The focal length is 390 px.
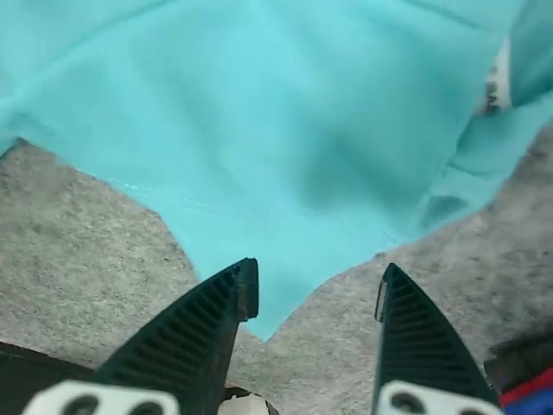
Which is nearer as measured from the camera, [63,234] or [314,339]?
[63,234]

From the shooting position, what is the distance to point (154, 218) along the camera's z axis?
0.541 ft

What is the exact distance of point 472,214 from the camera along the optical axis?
5.74 inches

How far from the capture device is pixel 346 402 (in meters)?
0.256

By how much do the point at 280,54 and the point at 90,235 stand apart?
12.0 centimetres

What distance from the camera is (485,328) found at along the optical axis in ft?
0.623

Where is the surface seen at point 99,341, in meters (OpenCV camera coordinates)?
(-0.113, 0.081, 0.239)

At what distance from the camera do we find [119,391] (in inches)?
2.86

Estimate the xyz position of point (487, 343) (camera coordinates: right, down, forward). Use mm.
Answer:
(102, 68, 197)

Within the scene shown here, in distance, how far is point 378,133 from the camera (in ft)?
0.411

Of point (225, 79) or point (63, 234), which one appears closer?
point (225, 79)

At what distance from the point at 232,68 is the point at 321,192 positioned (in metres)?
0.054

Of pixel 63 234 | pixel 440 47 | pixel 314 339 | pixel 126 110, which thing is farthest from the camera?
pixel 314 339

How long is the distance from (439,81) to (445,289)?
0.326 feet

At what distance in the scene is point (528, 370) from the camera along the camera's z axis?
17.9 centimetres

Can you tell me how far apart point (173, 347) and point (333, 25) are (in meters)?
0.092

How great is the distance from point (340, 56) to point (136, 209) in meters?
0.103

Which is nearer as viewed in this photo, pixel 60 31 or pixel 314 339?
pixel 60 31

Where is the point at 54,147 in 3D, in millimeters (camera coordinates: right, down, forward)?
(-84, -22, 143)

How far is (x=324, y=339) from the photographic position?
209 millimetres

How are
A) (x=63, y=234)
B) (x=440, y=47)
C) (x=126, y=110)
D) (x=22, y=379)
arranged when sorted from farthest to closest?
(x=22, y=379), (x=63, y=234), (x=126, y=110), (x=440, y=47)

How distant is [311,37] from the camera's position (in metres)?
0.109

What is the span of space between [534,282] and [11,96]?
0.211 meters
